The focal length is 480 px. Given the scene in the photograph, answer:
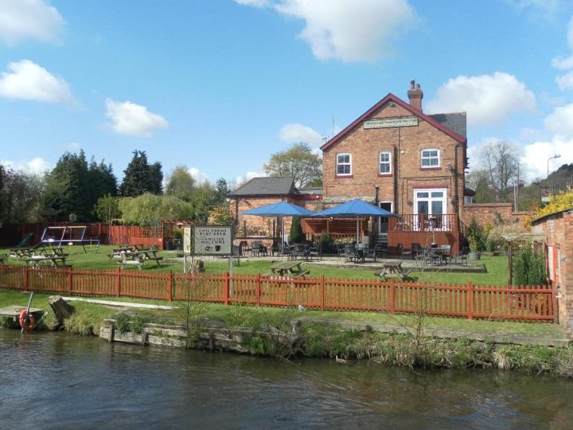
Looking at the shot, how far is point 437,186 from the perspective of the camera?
27330mm

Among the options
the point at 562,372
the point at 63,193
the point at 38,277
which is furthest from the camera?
the point at 63,193

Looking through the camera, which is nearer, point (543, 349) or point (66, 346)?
point (543, 349)

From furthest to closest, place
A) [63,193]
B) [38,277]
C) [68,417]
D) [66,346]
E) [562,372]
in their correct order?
[63,193] → [38,277] → [66,346] → [562,372] → [68,417]

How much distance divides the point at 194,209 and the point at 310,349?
35.6 m

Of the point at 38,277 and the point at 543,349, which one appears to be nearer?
the point at 543,349

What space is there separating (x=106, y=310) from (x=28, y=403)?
4.97 metres

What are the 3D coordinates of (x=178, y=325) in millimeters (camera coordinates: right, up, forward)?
(-2454, -2508, 10961)

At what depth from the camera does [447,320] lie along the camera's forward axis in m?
10.6

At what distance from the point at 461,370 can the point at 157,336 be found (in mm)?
6534

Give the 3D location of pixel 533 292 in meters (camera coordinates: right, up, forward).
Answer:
(5.22, -1.64, 10.34)

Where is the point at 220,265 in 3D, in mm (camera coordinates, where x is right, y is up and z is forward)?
(-2571, -1954, 18656)

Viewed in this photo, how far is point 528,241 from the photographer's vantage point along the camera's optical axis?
548 inches

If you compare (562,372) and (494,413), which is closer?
(494,413)

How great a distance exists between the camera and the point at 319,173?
66103 mm

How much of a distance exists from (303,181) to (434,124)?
1541 inches

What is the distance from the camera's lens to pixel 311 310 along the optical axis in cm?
1175

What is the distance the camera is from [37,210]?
139 ft

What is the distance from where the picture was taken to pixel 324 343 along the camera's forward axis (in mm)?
10057

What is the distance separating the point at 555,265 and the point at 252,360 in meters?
6.77

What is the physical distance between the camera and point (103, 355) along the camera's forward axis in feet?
33.7

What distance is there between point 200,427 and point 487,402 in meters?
4.55

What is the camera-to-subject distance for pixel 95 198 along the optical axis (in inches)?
2028
